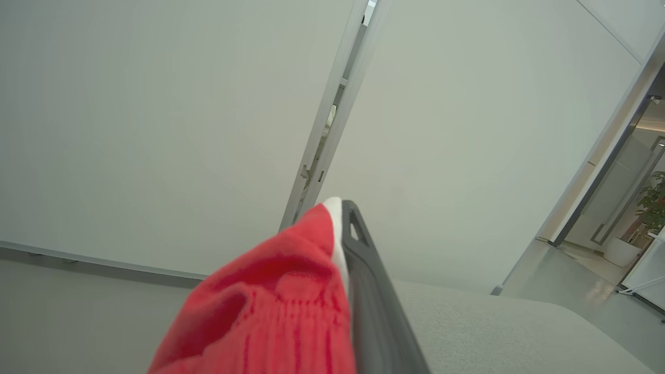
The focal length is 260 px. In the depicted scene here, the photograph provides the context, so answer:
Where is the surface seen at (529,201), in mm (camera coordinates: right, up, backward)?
(727, 22, -923)

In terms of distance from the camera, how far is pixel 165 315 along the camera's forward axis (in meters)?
0.734

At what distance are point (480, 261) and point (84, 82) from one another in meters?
1.345

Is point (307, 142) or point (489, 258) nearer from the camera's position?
point (307, 142)

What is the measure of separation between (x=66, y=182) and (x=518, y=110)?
1298 millimetres

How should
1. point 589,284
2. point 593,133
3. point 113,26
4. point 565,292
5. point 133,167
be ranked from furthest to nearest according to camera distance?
point 589,284
point 565,292
point 593,133
point 133,167
point 113,26

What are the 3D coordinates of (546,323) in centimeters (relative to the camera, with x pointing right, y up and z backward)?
(58.6, -32.0, -67.1)

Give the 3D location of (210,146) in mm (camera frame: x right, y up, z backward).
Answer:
(-328, 163, -672)

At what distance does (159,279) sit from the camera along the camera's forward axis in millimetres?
844

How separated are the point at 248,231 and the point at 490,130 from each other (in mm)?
816

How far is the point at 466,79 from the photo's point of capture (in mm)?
706

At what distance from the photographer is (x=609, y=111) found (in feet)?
2.712

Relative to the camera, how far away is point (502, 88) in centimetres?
73.4

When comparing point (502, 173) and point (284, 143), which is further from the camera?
point (502, 173)

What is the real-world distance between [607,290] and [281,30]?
3591 millimetres

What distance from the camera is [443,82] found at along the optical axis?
0.700 metres

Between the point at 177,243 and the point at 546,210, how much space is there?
1.304m

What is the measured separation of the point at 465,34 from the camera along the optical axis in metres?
0.657

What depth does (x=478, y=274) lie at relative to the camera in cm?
102.9

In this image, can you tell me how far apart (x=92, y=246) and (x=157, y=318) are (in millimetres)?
275

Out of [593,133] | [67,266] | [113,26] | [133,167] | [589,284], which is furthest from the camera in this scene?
[589,284]

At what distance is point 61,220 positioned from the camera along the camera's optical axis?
25.74 inches

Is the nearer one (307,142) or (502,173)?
(307,142)
